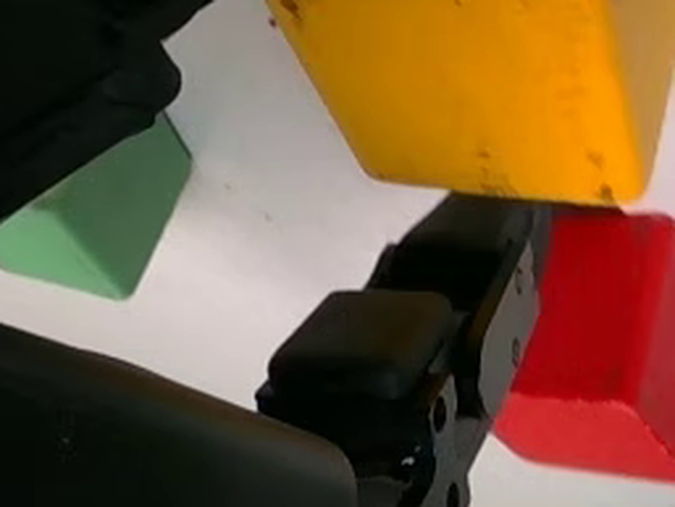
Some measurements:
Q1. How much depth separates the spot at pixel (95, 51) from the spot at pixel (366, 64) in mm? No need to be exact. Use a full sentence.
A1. Seen from the camera, the spot at pixel (366, 64) lies further off than the spot at pixel (95, 51) by about 56 millimeters.

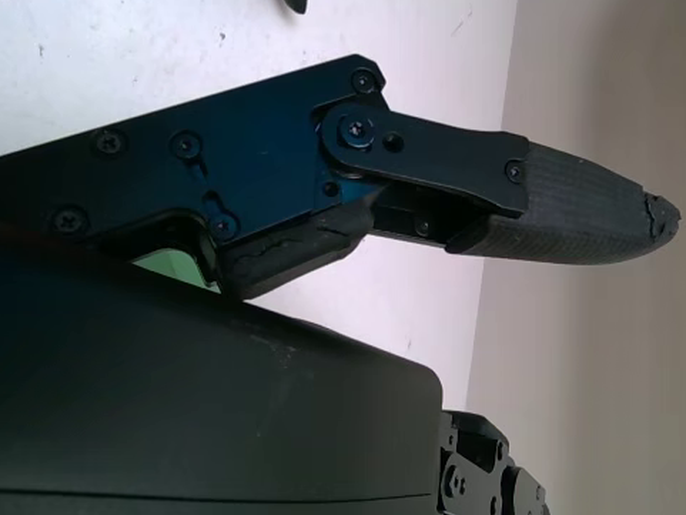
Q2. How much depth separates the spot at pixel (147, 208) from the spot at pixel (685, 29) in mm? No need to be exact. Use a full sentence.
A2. Seen from the camera, the spot at pixel (685, 29) lies further off than the spot at pixel (147, 208) by about 880 millimeters.

